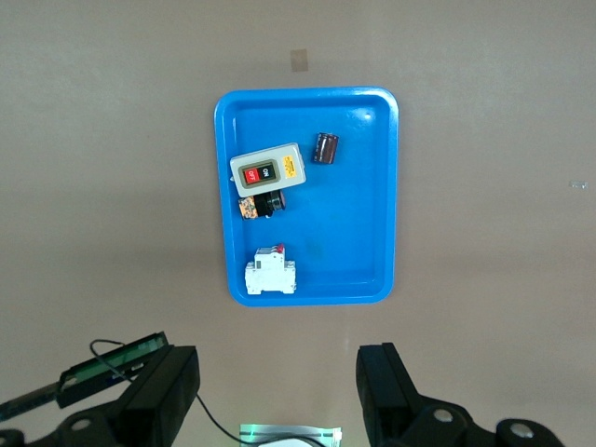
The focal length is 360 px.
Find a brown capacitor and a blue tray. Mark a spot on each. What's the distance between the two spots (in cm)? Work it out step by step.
Brown capacitor: at (328, 140), depth: about 52.6 cm
Blue tray: at (336, 225), depth: about 58.4 cm
Offset in the image plane: about 12.6 cm
Depth offset = 58.4 - 52.6 = 5.8 cm
Total distance = sqrt(offset in the image plane^2 + depth offset^2) = sqrt(12.6^2 + 5.8^2) = 13.9 cm
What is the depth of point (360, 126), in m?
0.544
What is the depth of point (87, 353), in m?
0.643
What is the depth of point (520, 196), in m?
0.569
